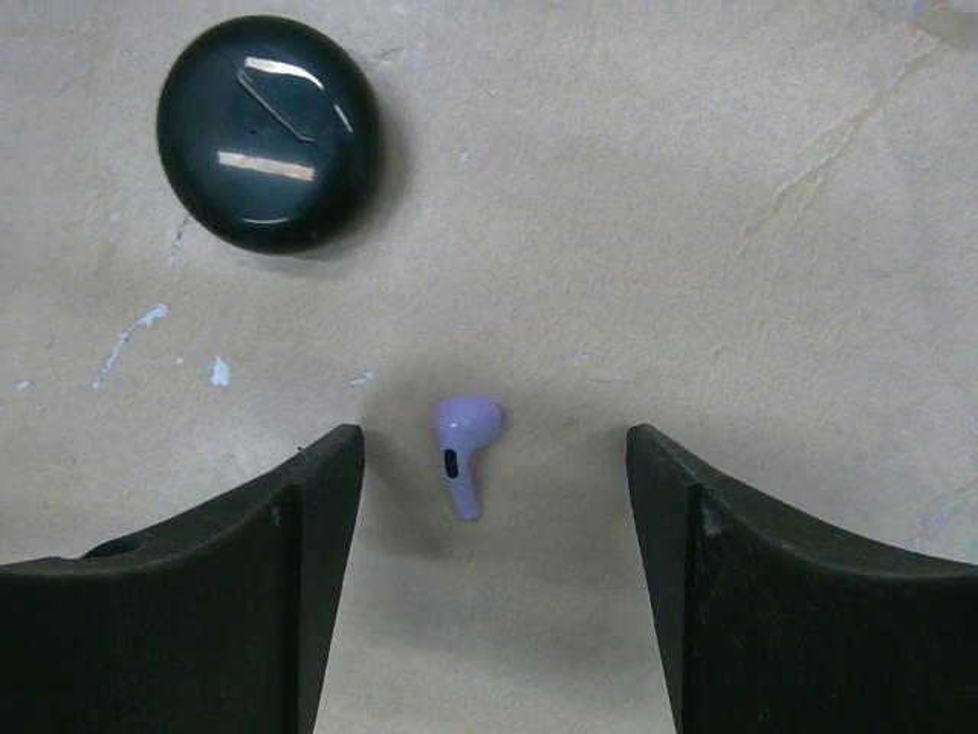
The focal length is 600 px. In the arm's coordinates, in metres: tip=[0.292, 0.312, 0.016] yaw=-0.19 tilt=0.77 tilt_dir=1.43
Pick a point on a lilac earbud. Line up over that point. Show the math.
Lilac earbud: pixel (463, 451)
Going straight down, the gripper lands at: (494, 438)
Gap right in the image ~ -0.008 m
Gap up in the image ~ -0.002 m
Image right, in the arm's axes = (cos(yaw), sin(yaw)) = (cos(-0.19), sin(-0.19)) = (0.982, -0.189)
Image up, in the arm's axes = (-sin(yaw), cos(yaw)) = (0.189, 0.982)
Move = gap right * image right + gap up * image up = -0.008 * (0.982, -0.189) + (-0.002) * (0.189, 0.982) = (-0.008, 0.000) m
Goal = tip + move = (0.292, 0.312) + (-0.008, 0.000) = (0.284, 0.312) m
Distance to move = sqrt((-0.008)**2 + 0.000**2) = 0.008 m
Lined up to begin with (within 0.02 m)? 0.008 < 0.02, so yes
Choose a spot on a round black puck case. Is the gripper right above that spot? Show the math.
Round black puck case: pixel (268, 132)
Going straight down, the gripper lands at: (494, 438)
Gap right in the image ~ -0.045 m
Gap up in the image ~ 0.069 m
Image right, in the arm's axes = (cos(yaw), sin(yaw)) = (cos(-0.19), sin(-0.19)) = (0.982, -0.189)
Image up, in the arm's axes = (-sin(yaw), cos(yaw)) = (0.189, 0.982)
Move = gap right * image right + gap up * image up = -0.045 * (0.982, -0.189) + 0.069 * (0.189, 0.982) = (-0.031, 0.076) m
Goal = tip + move = (0.292, 0.312) + (-0.031, 0.076) = (0.261, 0.388) m
Distance to move = sqrt((-0.031)**2 + 0.076**2) = 0.082 m
Lined up (within 0.02 m)? 0.082 >= 0.02, so no
